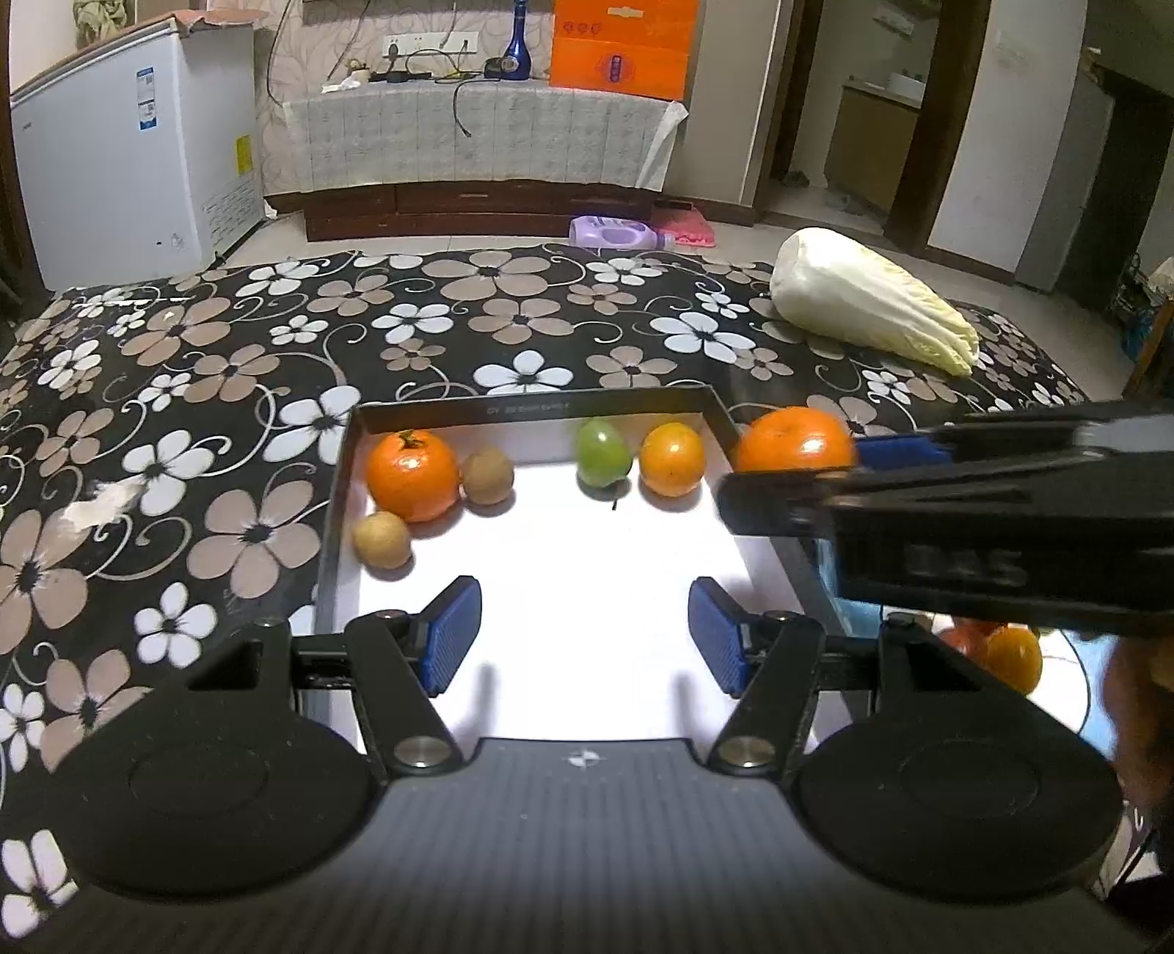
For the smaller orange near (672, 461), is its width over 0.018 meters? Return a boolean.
True
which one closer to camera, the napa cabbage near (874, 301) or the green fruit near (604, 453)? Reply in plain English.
The green fruit sits closer.
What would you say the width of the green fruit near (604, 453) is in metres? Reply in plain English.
It's about 0.026 meters across.
